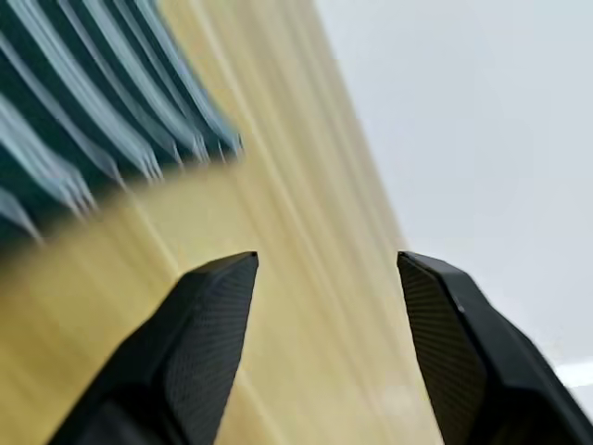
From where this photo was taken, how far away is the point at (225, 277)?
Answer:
about 7.4 cm
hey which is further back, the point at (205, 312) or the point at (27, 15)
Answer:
the point at (27, 15)
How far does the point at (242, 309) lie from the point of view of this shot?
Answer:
about 8.9 cm
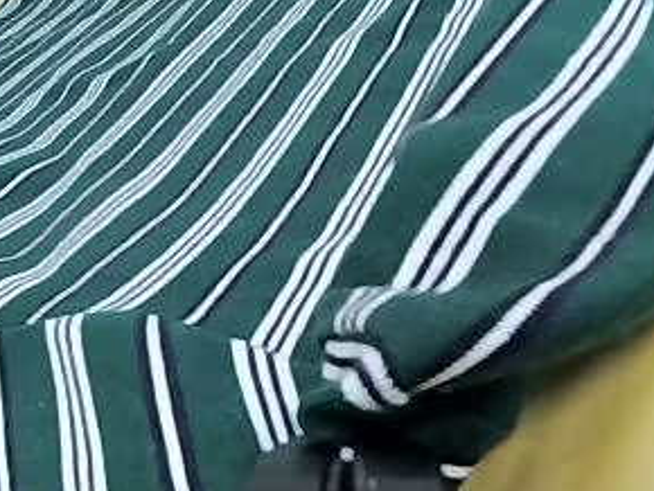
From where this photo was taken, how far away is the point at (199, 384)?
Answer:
about 12.9 cm
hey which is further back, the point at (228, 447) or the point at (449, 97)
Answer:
the point at (449, 97)
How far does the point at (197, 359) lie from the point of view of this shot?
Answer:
about 13.2 cm
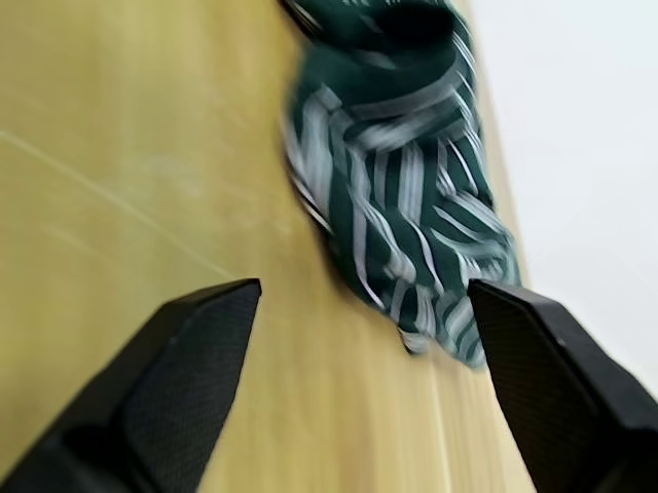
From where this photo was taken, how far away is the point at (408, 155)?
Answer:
about 24.3 cm
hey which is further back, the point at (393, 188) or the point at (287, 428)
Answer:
the point at (393, 188)
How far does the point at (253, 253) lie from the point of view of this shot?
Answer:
about 16.0 cm
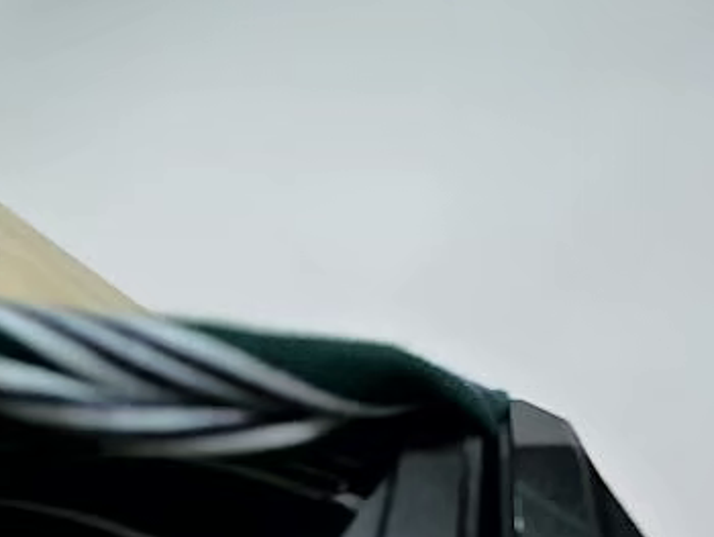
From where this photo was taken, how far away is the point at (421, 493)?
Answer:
about 6.6 cm
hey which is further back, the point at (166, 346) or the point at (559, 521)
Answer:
the point at (166, 346)
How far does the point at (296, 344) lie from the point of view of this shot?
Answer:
about 7.9 cm
